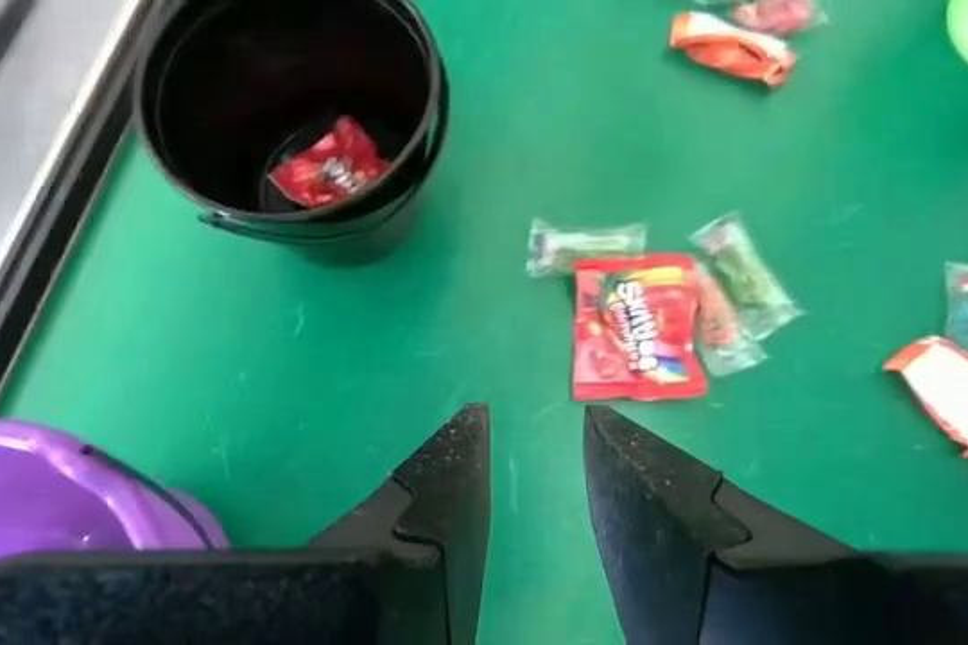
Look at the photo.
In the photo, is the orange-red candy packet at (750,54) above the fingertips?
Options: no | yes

yes

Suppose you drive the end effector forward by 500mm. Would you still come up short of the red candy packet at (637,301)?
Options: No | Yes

No

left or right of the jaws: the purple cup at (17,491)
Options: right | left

left

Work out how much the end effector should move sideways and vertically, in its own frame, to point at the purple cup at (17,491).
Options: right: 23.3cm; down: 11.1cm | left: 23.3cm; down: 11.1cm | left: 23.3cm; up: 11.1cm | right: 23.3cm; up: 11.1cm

left: 23.3cm; down: 11.1cm

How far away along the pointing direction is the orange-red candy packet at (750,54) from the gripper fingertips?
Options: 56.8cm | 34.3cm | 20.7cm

34.3cm

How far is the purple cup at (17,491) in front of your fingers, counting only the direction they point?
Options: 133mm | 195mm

133mm

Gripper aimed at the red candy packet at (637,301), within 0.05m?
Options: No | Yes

No

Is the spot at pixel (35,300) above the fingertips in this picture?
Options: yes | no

yes

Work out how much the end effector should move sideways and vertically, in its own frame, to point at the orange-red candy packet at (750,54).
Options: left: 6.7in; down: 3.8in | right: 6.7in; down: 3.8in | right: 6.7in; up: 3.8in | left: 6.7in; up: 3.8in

right: 6.7in; up: 3.8in

